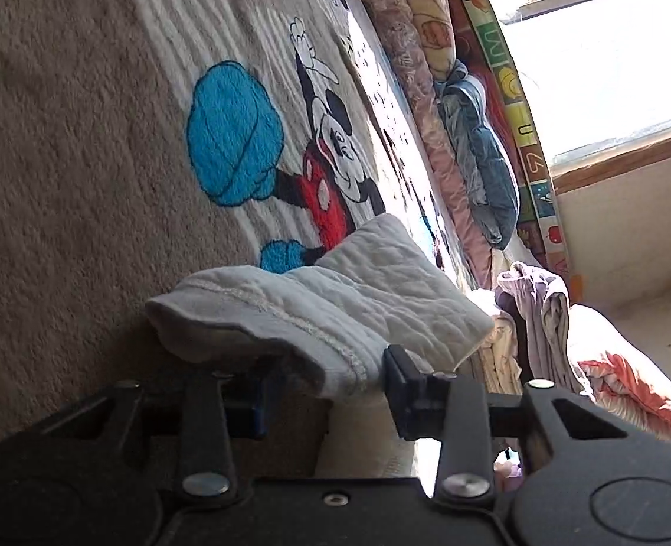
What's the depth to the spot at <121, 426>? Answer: approximately 7.4 cm
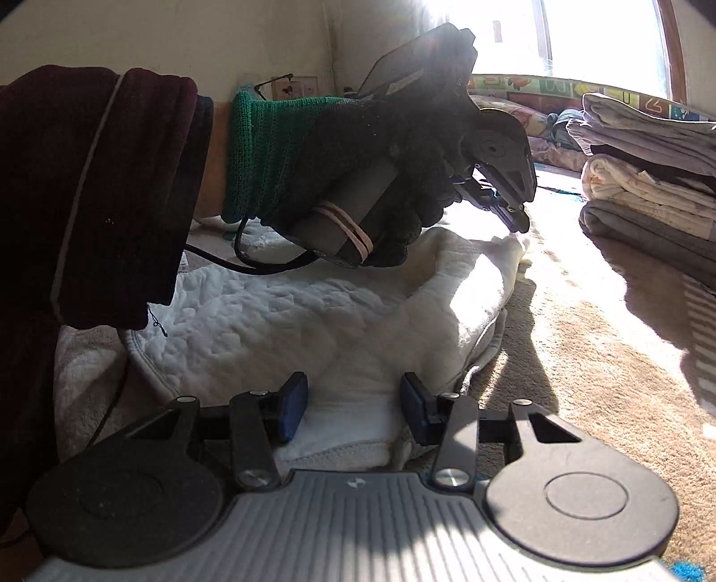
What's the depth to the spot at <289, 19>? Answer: approximately 160.1 cm
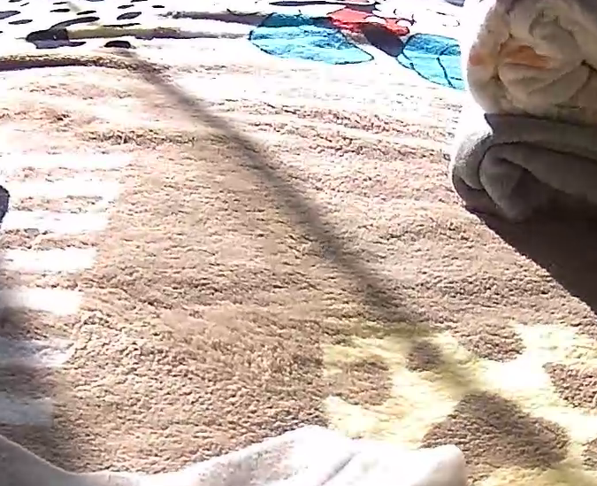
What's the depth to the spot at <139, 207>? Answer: approximately 25.7 cm
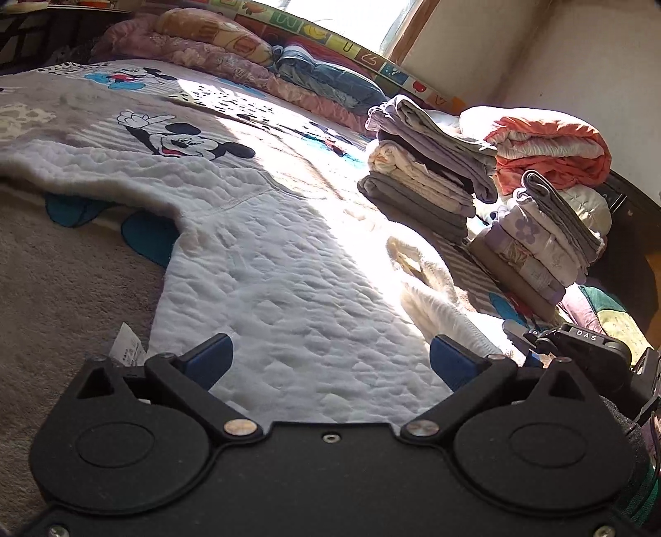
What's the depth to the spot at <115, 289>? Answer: approximately 16.0 cm
